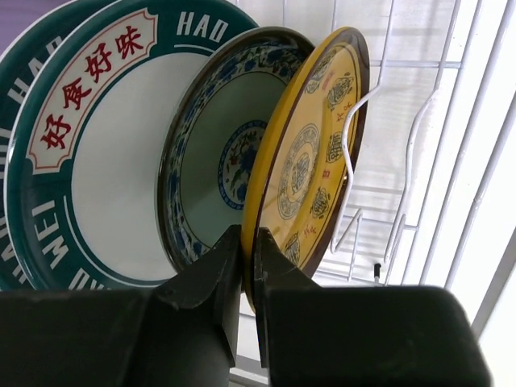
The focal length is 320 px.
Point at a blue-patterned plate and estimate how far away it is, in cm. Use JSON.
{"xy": [211, 161], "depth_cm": 16.1}
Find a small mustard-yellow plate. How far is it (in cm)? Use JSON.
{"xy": [310, 154], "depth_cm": 18.4}
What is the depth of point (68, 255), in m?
0.133
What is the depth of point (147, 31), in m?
0.130
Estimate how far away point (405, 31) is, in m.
0.193
